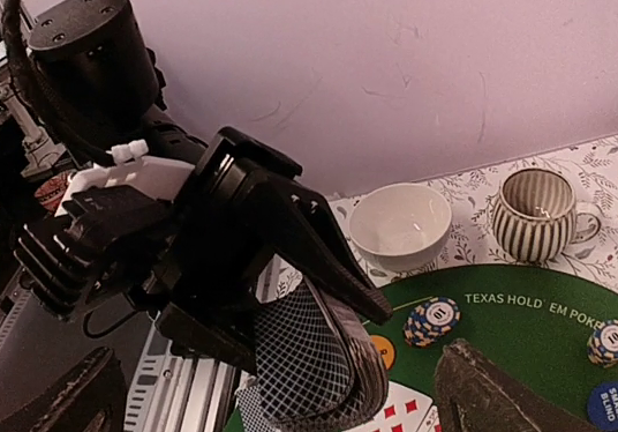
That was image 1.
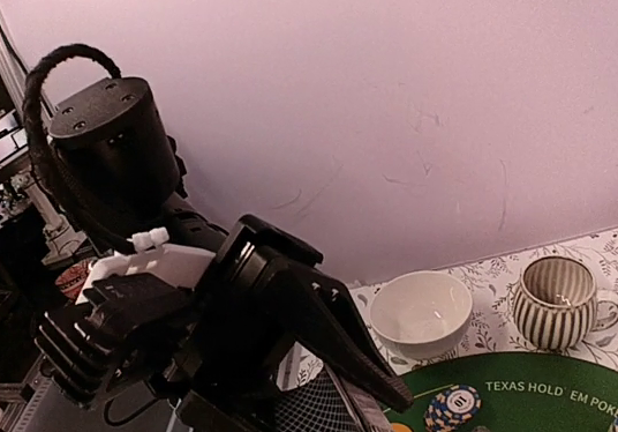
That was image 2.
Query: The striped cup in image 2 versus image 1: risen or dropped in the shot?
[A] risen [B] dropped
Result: [B]
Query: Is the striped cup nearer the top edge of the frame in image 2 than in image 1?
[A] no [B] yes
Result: [A]
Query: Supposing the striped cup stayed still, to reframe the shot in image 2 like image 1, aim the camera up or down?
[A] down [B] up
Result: [A]
